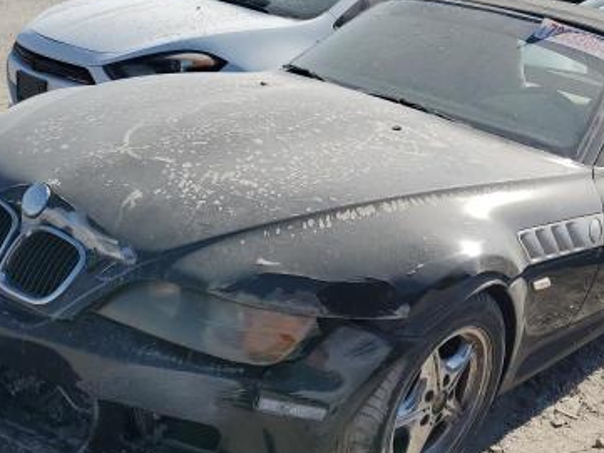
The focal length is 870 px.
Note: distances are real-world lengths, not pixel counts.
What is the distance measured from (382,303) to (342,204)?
34cm

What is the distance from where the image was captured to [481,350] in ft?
8.97

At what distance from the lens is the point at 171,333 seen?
2216 millimetres

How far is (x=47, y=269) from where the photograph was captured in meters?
2.39

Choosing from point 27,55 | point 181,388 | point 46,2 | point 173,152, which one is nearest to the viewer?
point 181,388

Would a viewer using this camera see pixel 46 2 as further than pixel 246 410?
Yes

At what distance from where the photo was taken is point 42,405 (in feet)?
8.02

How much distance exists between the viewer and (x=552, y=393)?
143 inches

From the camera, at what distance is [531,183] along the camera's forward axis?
293cm

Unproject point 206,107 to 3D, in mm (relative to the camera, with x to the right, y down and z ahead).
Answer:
(-338, -423, 3168)

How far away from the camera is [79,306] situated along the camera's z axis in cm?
227

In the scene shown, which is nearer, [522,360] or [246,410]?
[246,410]

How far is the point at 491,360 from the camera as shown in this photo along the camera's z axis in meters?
2.78

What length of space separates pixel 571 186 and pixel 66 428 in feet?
6.15

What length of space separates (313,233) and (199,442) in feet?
2.07

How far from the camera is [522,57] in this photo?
141 inches

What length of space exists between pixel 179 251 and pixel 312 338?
1.34ft

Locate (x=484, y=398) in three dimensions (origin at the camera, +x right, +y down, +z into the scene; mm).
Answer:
(612, 579, 2855)

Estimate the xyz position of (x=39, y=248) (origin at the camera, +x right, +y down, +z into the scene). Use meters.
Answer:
(-0.71, 0.06, 2.43)

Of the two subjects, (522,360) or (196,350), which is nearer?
(196,350)

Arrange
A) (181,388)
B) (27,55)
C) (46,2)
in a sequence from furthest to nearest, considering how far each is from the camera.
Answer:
(46,2), (27,55), (181,388)

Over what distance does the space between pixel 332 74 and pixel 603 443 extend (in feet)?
6.29

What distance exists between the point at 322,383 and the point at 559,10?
7.96 ft
